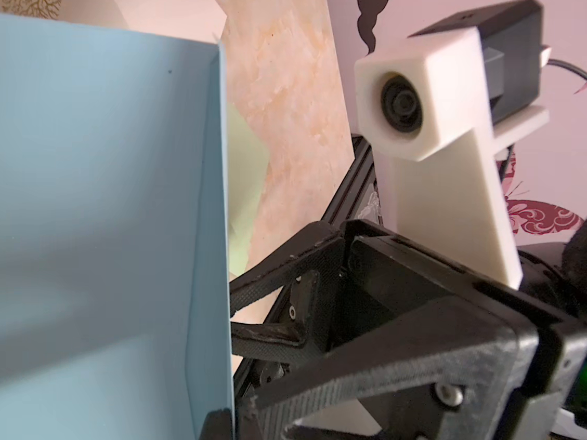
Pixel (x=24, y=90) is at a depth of 3.4 in.
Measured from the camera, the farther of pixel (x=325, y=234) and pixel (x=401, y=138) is pixel (x=325, y=234).
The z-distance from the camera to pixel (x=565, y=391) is 5.0 in.
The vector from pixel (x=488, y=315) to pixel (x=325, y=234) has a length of 2.8 in.
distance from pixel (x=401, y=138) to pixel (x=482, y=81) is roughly 1.0 in
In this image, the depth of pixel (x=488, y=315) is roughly 4.7 in.
